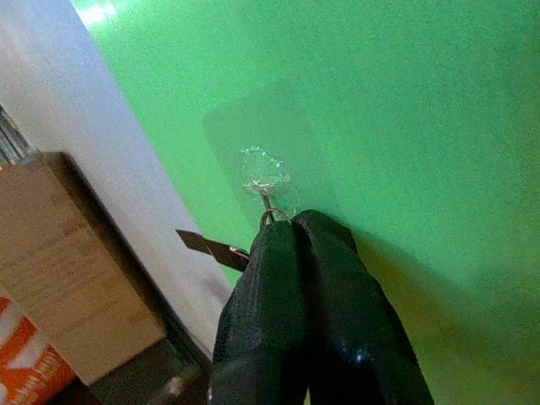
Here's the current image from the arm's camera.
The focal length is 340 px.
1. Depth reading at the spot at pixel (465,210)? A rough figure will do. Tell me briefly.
Looks like 66mm.
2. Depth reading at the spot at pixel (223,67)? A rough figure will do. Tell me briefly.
Looks like 96mm.
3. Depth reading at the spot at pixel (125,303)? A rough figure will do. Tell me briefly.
Looks like 635mm.
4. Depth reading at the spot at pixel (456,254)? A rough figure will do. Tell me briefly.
Looks like 72mm.
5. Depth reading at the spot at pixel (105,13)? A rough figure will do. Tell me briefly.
Looks like 133mm.
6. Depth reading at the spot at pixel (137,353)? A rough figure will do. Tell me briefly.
Looks like 660mm.
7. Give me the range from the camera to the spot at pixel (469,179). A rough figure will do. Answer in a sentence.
I'd estimate 62mm.
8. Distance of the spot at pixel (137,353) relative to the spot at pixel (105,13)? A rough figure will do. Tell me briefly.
Just about 671mm.
